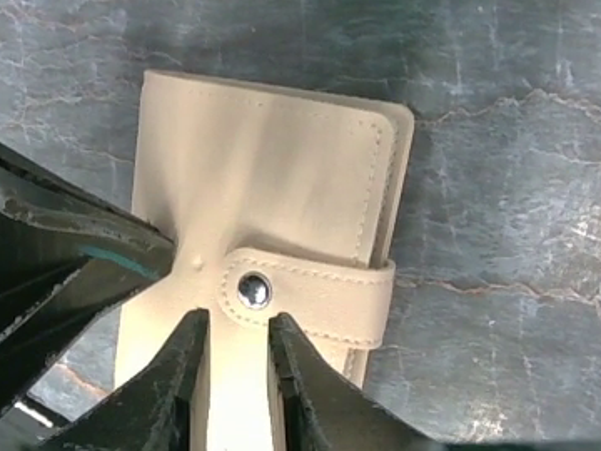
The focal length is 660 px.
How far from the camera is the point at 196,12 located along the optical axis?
192 mm

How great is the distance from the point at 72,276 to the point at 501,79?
0.388 feet

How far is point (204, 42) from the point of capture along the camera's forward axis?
193mm

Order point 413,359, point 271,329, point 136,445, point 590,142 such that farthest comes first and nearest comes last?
point 413,359 → point 590,142 → point 271,329 → point 136,445

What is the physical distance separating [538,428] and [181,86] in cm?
13.7

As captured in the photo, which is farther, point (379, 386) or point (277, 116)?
point (379, 386)

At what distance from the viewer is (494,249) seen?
0.590ft

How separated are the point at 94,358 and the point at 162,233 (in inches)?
2.56

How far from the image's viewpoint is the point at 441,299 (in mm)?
186

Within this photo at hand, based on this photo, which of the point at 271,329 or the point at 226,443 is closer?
the point at 271,329

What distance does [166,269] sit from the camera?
0.188 metres

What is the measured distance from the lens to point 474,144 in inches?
6.97

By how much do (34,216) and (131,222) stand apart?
4.9 centimetres

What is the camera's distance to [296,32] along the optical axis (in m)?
0.185

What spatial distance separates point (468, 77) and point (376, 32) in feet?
0.089

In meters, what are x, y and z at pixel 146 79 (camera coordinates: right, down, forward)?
(-0.044, -0.041, 0.184)

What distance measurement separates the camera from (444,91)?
177 millimetres

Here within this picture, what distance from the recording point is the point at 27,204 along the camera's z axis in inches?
4.78

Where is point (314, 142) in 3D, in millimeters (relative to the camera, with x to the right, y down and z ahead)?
(3, -21, 170)

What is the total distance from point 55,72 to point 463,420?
16.6 centimetres

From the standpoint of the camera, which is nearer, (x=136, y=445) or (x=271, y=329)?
(x=136, y=445)

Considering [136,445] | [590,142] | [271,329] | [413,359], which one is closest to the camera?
[136,445]

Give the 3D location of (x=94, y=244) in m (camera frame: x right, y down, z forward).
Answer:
(-0.050, 0.005, 0.155)
